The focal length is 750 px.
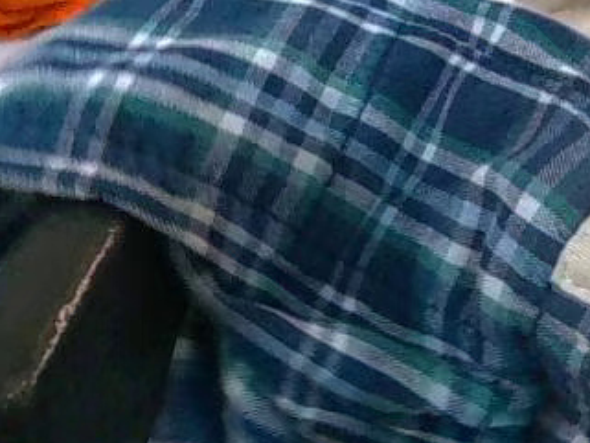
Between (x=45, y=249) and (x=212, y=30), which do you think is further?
(x=212, y=30)

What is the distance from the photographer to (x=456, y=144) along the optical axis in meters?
0.08

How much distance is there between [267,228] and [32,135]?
2.6 cm

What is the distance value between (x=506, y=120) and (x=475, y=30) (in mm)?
14

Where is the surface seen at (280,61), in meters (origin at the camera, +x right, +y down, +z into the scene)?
(-0.002, -0.018, 0.086)

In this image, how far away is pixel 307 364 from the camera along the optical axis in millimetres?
89

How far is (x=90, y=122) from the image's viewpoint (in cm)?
8.0

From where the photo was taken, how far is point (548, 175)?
7.7 centimetres

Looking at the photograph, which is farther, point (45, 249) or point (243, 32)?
point (243, 32)

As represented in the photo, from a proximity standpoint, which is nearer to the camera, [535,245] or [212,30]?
[535,245]

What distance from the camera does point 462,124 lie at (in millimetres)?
83

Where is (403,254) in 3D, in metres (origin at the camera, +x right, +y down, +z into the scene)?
(0.012, 0.004, 0.084)

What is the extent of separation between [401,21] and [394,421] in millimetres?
48

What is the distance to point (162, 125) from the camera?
81 millimetres

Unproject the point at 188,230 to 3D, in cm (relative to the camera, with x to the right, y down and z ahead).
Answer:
(-1.1, 0.1, 7.9)

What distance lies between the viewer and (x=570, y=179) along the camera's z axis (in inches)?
2.99

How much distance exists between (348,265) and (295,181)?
0.037 ft

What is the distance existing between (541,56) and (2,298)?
6.2 cm

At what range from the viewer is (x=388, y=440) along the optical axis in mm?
89

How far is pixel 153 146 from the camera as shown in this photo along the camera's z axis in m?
0.08
